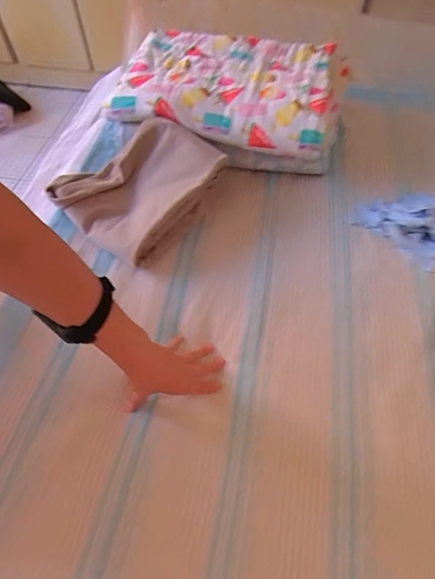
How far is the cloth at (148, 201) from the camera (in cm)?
75.9
